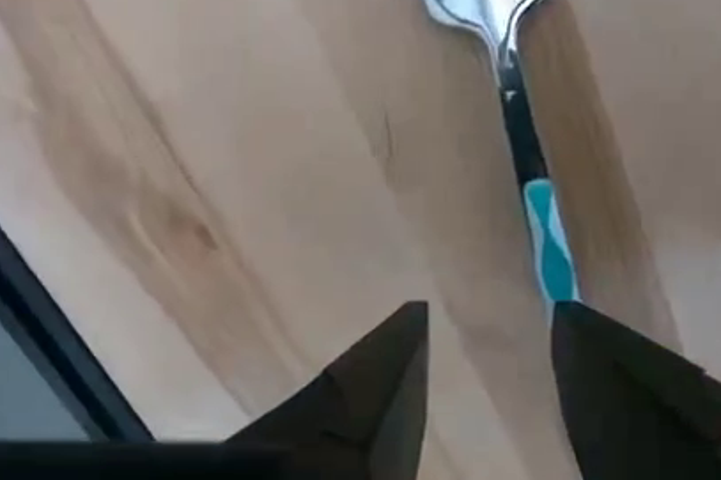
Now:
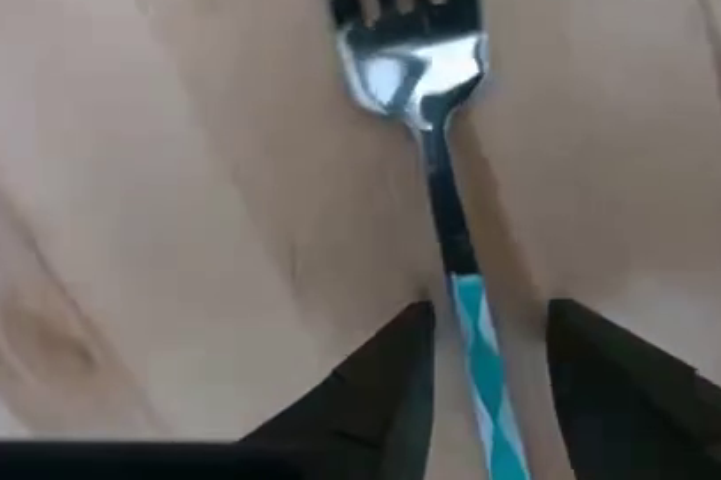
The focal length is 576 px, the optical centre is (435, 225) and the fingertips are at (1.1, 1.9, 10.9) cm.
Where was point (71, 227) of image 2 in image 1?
[195, 116]
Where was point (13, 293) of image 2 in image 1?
[144, 175]
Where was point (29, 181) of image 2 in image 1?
[162, 73]
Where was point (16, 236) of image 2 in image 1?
[146, 121]
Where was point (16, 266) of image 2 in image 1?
[146, 150]
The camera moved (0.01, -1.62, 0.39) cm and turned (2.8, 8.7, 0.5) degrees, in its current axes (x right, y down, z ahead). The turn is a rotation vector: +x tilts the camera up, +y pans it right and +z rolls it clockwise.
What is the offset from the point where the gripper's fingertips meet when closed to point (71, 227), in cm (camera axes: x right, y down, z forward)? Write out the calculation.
In image 1: (195, 116)
Lens distortion: small
Without the rotation = (195, 116) rotated by (-2.8, -8.7, -0.5) degrees = (86, 140)
Parallax in y = 140 - 227 = -87 px
Pixels from centre = 140 - 225 = -85 px
Depth = (focal length * move down - pixels from centre * move ahead) / parallax = (576 * (-1.62) - (-85) * 0.39) / (-87) = (-933.12 - (-33.15)) / (-87) = -899.97 / (-87) = 10.3 cm
Right of the camera = (x - centre x) * depth / focal length = (71 - 435) * 10.3 / 576 = -6.5 cm
Down from the camera = (y - centre y) * depth / focal length = (227 - 225) * 10.3 / 576 = 0.0 cm
From the fingertips = (right, down, depth) - fingertips = (-6.5, 0.0, 10.3) - (1.1, 1.9, 10.9) = (-7.6, -1.9, -0.6) cm
Between the fingers? no
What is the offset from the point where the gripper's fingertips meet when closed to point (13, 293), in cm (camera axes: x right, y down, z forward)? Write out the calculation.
In image 1: (144, 175)
Lens distortion: small
Without the rotation = (144, 175) rotated by (-2.8, -8.7, -0.5) degrees = (25, 203)
Parallax in y = 203 - 293 = -90 px
Pixels from centre = 203 - 225 = -22 px
Depth = (focal length * move down - pixels from centre * move ahead) / parallax = (576 * (-1.62) - (-22) * 0.39) / (-90) = (-933.12 - (-8.58)) / (-90) = -924.54 / (-90) = 10.3 cm
Right of the camera = (x - centre x) * depth / focal length = (13 - 435) * 10.3 / 576 = -7.5 cm
Down from the camera = (y - centre y) * depth / focal length = (293 - 225) * 10.3 / 576 = 1.2 cm
From the fingertips = (right, down, depth) - fingertips = (-7.5, 1.2, 10.3) - (1.1, 1.9, 10.9) = (-8.6, -0.7, -0.6) cm
Between the fingers? no
